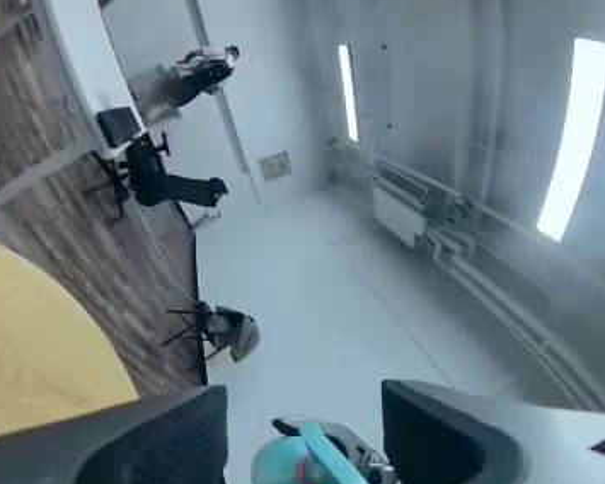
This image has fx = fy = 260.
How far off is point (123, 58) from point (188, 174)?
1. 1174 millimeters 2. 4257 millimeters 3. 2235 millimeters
3. 2235 millimeters
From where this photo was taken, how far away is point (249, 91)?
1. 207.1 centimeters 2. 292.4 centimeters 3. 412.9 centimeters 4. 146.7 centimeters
3. 412.9 centimeters
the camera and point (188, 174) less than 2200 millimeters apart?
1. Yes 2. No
2. No
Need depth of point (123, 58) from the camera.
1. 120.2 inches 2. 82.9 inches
1. 120.2 inches
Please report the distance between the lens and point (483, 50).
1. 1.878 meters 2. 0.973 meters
1. 1.878 meters
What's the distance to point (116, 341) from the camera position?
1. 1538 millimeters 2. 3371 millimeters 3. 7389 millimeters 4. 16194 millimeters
1. 1538 millimeters
